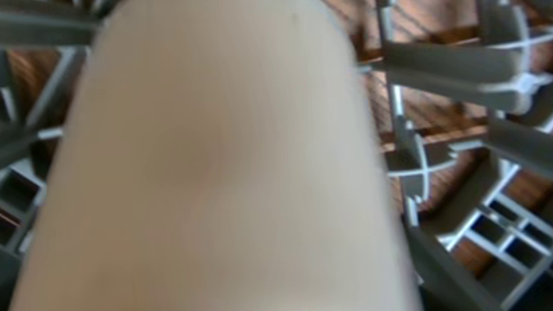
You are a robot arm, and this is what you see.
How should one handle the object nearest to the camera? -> It should be gripped gently by its sides and kept clear of the surrounding prongs.
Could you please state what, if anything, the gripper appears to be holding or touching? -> Possibly a smooth, pale object; contact is unclear
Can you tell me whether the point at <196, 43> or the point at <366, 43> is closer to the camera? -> the point at <196, 43>
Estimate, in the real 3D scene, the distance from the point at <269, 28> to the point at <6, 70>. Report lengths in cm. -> 12.0 cm
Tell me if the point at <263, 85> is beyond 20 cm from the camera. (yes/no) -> no
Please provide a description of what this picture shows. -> A blurred, smooth, cream-coloured object fills the centre of the view, in front of a grey rack with prongs and a grid-like section, with a brown, wood-like surface beneath.
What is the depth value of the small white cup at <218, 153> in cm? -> 6.9 cm
